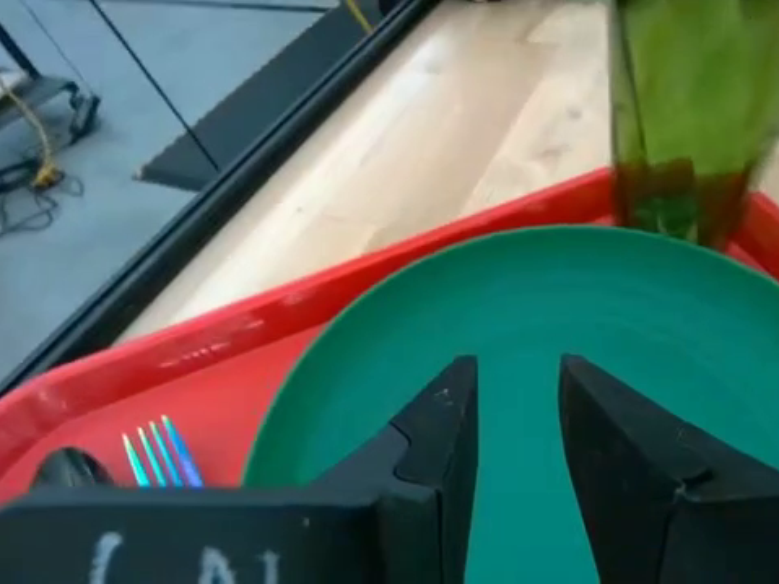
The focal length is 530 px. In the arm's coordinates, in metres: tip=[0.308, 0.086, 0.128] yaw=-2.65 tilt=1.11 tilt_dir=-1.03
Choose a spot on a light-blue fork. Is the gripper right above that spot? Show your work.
Light-blue fork: at (160, 454)
Where the gripper would land: (532, 571)
Error right in the image: about -0.176 m
Error up in the image: about 0.058 m
Image right, in the arm's axes = (cos(yaw), sin(yaw)) = (cos(-2.65), sin(-2.65)) = (-0.882, -0.472)
Image up, in the arm's axes = (-sin(yaw), cos(yaw)) = (0.472, -0.882)
Move = error right * image right + error up * image up = -0.176 * (-0.882, -0.472) + 0.058 * (0.472, -0.882) = (0.183, 0.032) m
New position = tip + move = (0.308, 0.086) + (0.183, 0.032) = (0.491, 0.118) m
Length of the move = sqrt(0.183^2 + 0.032^2) = 0.186 m
Lined up (within 0.02 m)? 0.186 >= 0.02, so no
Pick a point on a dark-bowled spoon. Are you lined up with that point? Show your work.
Dark-bowled spoon: at (70, 470)
Where the gripper would land: (532, 571)
Error right in the image: about -0.198 m
Error up in the image: about 0.041 m
Image right, in the arm's axes = (cos(yaw), sin(yaw)) = (cos(-2.65), sin(-2.65)) = (-0.882, -0.472)
Image up, in the arm's axes = (-sin(yaw), cos(yaw)) = (0.472, -0.882)
Move = error right * image right + error up * image up = -0.198 * (-0.882, -0.472) + 0.041 * (0.472, -0.882) = (0.194, 0.057) m
New position = tip + move = (0.308, 0.086) + (0.194, 0.057) = (0.502, 0.143) m
Length of the move = sqrt(0.194^2 + 0.057^2) = 0.202 m
Lined up (within 0.02 m)? 0.202 >= 0.02, so no
